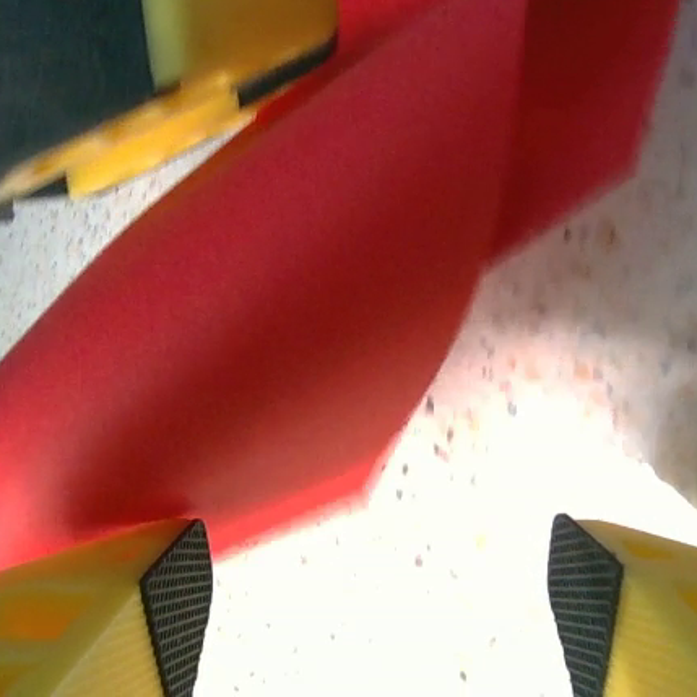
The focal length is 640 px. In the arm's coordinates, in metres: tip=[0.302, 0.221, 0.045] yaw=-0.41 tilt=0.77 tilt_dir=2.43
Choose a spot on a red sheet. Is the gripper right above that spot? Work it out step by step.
Red sheet: pixel (233, 364)
Where the gripper would land: (517, 458)
Gap right in the image ≈ -0.016 m
Gap up in the image ≈ 0.028 m
Image right, in the arm's axes = (cos(yaw), sin(yaw)) = (cos(-0.41), sin(-0.41)) = (0.917, -0.399)
Image up, in the arm's axes = (-sin(yaw), cos(yaw)) = (0.399, 0.917)
Move = gap right × image right + gap up × image up = -0.016 × (0.917, -0.399) + 0.028 × (0.399, 0.917) = (-0.003, 0.032) m
New position = tip + move = (0.302, 0.221) + (-0.003, 0.032) = (0.299, 0.253) m
Distance to move = √((-0.003)² + 0.032²) = 0.032 m
Lined up (within 0.02 m)? 0.032 ≥ 0.02, so no
